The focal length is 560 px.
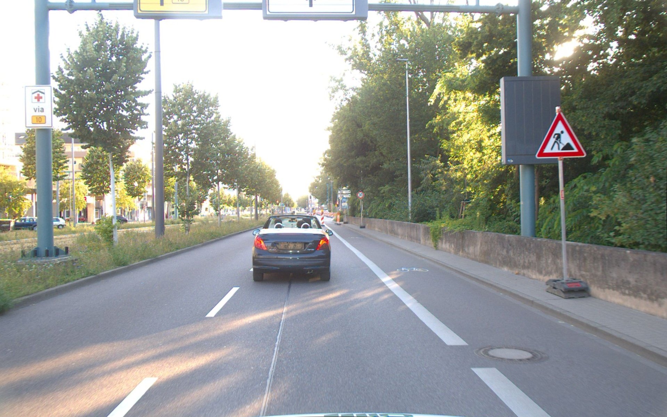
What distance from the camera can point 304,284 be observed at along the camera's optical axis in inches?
455

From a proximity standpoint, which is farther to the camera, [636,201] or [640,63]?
[640,63]

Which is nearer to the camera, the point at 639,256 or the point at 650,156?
the point at 639,256

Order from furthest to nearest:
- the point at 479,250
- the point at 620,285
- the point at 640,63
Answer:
the point at 479,250 → the point at 640,63 → the point at 620,285

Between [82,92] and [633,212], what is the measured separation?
1457 cm

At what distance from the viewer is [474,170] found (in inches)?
800

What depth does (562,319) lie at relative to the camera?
794cm

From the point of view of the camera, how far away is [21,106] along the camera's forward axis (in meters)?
12.3

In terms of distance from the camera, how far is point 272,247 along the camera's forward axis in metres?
11.3

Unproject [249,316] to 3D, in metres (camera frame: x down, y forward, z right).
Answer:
(1.54, 8.18, -1.30)

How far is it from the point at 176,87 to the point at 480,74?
16091mm

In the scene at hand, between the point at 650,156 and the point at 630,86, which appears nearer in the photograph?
the point at 650,156

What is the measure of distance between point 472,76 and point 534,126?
16.5 feet

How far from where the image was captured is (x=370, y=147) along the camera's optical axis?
156ft

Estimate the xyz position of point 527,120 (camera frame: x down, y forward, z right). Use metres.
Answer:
(-1.84, 12.78, 4.29)

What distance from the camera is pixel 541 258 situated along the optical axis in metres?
11.1

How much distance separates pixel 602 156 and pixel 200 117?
2012 cm

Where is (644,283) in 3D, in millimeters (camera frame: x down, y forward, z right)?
(1021, 7681, 4192)

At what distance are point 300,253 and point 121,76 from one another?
878cm

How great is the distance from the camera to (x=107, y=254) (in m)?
14.5

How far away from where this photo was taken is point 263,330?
7.30 metres

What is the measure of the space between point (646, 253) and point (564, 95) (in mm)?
7333

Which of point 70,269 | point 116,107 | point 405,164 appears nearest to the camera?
point 70,269
